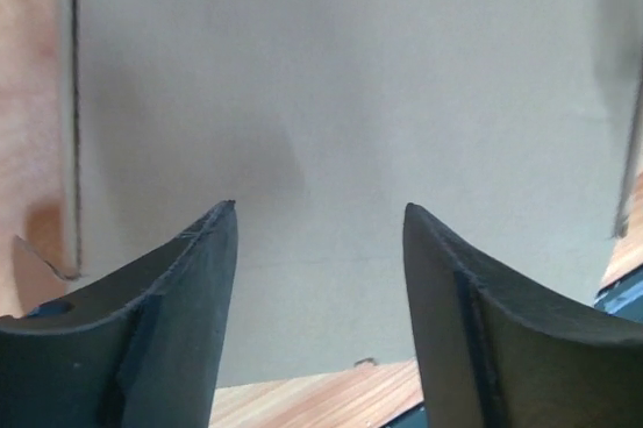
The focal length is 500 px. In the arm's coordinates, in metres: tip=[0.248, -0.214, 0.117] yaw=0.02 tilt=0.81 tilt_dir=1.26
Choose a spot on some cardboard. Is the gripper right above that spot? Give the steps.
Cardboard: pixel (364, 33)
Spot straight below the gripper: (279, 181)
Error right in the image ≈ 0.033 m
Error up in the image ≈ 0.057 m
Image right, in the arm's axes = (cos(yaw), sin(yaw)) = (cos(0.02), sin(0.02)) = (1.000, 0.020)
Image up, in the arm's axes = (-sin(yaw), cos(yaw)) = (-0.020, 1.000)
Move = error right · image right + error up · image up = 0.033 · (1.000, 0.020) + 0.057 · (-0.020, 1.000) = (0.032, 0.058) m
Goal = tip + move = (0.248, -0.214) + (0.032, 0.058) = (0.280, -0.156) m
Distance to move = √(0.032² + 0.058²) = 0.066 m
Lined up (within 0.02 m)? 0.066 ≥ 0.02, so no
